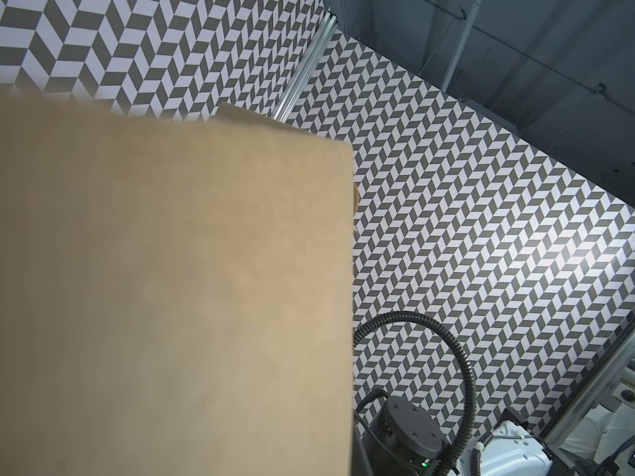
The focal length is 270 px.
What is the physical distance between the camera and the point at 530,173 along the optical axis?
679 millimetres

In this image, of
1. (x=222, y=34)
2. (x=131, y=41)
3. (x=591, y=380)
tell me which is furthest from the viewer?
(x=591, y=380)

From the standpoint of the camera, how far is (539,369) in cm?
66.0

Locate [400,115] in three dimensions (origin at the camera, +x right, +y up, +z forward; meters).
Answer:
(0.220, 0.300, 0.724)

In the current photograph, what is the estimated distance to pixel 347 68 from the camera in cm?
74.6

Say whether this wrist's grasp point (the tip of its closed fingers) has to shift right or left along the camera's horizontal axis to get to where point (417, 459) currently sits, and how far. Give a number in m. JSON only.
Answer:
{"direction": "right", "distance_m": 0.083}

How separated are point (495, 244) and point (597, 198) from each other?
0.26 metres

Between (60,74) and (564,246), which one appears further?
(564,246)

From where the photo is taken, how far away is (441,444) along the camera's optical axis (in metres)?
0.23

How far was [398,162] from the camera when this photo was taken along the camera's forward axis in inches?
28.28

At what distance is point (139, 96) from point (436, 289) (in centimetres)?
73.2

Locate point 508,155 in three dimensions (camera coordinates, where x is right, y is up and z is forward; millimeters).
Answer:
(483, 195, 687)

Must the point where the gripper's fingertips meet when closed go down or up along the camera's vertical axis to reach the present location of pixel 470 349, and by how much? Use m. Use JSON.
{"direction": "down", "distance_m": 0.219}

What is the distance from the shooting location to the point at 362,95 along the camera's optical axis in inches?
29.08

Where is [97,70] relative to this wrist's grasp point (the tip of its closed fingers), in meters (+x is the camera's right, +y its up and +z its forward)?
(-0.296, 0.265, 0.281)

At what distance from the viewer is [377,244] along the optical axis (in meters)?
0.72

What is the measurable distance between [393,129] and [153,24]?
0.54 m

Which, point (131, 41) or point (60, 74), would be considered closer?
point (60, 74)

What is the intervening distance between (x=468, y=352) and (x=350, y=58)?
0.80m

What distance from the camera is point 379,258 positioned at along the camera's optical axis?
0.72 metres

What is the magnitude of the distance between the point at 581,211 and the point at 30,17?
1037mm

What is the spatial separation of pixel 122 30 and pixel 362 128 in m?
0.53

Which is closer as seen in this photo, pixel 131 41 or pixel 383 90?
pixel 131 41

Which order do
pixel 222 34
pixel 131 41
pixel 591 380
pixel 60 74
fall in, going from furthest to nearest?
pixel 591 380
pixel 222 34
pixel 131 41
pixel 60 74

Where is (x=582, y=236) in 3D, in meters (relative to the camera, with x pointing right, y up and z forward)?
(0.658, 0.004, 0.658)

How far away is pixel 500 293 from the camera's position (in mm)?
677

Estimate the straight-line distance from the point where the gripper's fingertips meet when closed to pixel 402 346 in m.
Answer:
0.68
